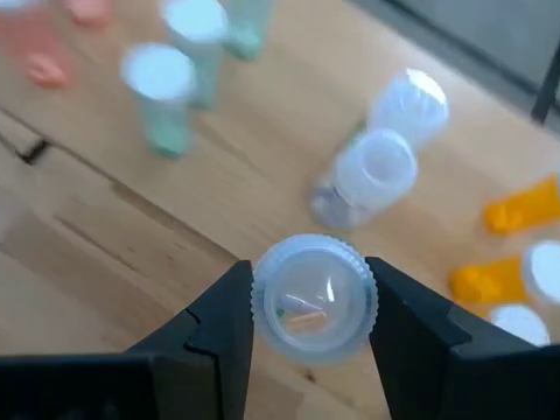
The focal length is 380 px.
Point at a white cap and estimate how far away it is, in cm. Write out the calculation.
Pixel: (551, 264)
Opposite edges: (553, 240), (553, 303)
Size in pixels = 303 - 240 = 63 px
Physical size ≈ 2.8 cm
Distance from the camera = focal length · physical size / size in pixels = 380 · 2.8 / 63 = 16.9 cm
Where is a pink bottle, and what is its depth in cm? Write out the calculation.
Pixel: (16, 16)
Opposite edges: (7, 49), (51, 27)
Size in pixels = √((51 - 7)² + (49 - 27)²) = 49 px
Physical size ≈ 2.7 cm
Distance from the camera = focal length · physical size / size in pixels = 380 · 2.7 / 49 = 20.9 cm
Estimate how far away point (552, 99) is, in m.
1.651
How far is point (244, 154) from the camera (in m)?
0.217
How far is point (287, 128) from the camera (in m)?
0.227
